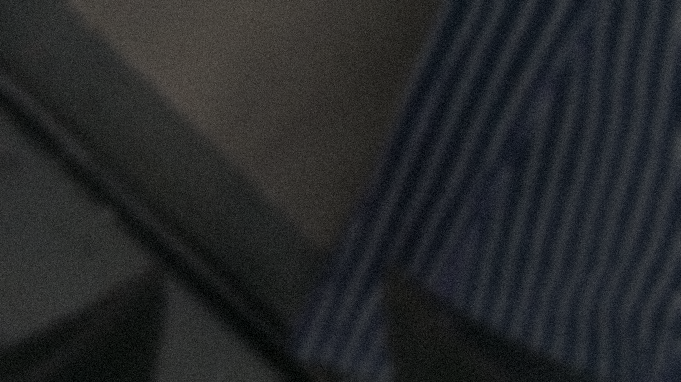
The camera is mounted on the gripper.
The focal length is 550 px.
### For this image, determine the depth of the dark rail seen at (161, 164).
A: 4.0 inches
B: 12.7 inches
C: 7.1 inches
C

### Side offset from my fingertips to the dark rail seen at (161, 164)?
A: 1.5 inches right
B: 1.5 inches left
B

